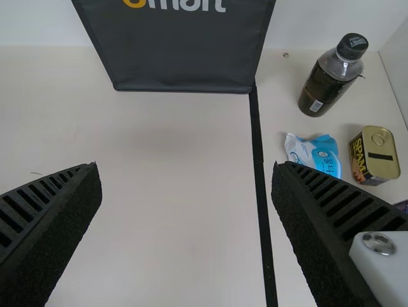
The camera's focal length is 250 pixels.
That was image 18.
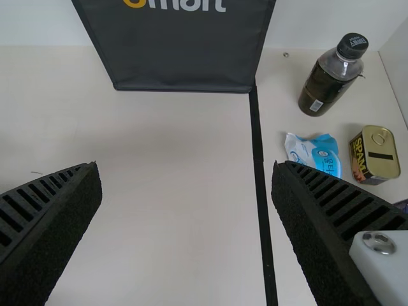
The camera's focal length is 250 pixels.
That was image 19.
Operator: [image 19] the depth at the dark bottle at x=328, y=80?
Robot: Maybe 43.5 cm.
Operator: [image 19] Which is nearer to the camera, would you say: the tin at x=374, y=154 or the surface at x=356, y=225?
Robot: The nearer one is the surface at x=356, y=225.
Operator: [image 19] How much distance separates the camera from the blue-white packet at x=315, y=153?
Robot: The depth is 43.1 cm.
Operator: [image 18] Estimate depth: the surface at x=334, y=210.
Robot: Maybe 8.0 cm.
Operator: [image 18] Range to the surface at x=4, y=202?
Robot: It's about 7.9 cm away.
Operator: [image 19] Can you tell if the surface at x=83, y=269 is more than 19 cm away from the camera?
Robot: Yes.
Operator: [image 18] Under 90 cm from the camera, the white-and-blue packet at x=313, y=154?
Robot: Yes.
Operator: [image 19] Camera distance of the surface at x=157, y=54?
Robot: Depth: 45.6 cm.
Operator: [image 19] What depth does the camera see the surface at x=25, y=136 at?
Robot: Its depth is about 49.0 cm.
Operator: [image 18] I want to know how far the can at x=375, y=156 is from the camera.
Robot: 44.3 cm or so.
